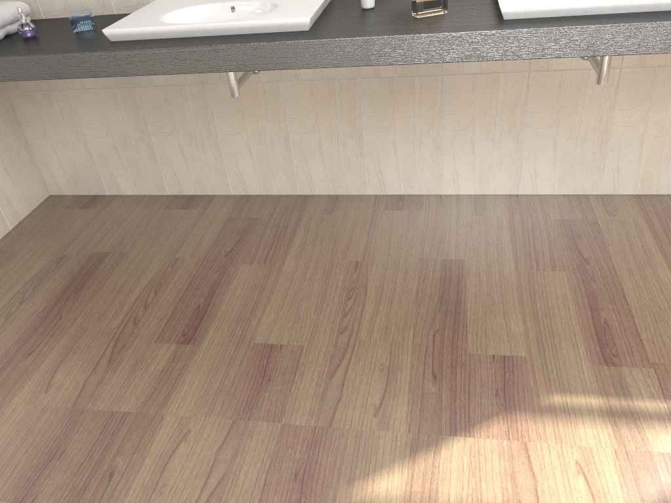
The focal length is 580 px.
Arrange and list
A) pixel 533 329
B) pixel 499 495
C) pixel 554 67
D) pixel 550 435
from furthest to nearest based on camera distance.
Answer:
pixel 554 67 → pixel 533 329 → pixel 550 435 → pixel 499 495

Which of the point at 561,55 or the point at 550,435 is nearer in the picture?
the point at 550,435

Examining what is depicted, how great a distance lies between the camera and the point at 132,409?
1.60 meters

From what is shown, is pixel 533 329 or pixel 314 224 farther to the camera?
pixel 314 224

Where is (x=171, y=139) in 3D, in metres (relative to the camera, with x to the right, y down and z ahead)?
(-0.69, -0.47, 2.46)

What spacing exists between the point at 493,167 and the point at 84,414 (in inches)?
66.1

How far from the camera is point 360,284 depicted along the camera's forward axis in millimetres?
1962

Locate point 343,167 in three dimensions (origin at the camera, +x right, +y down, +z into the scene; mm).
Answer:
(31, -348, 2403)

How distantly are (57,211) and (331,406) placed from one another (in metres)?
1.73

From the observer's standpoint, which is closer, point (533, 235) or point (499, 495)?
point (499, 495)

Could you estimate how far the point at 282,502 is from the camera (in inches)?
52.4

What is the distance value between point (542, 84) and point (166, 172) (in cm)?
158

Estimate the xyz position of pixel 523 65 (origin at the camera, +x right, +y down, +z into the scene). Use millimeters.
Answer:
(665, -658, 2051)

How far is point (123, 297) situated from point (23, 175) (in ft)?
3.20

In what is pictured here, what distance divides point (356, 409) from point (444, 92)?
1235 mm

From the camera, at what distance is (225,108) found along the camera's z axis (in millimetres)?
2335

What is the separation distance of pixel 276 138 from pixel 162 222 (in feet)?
1.94

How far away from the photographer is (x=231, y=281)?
2043mm

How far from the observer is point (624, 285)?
6.01ft

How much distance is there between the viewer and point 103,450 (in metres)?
1.50

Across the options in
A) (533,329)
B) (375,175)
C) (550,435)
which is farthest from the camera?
(375,175)

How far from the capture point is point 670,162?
2166 millimetres

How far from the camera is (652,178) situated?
2.21 m
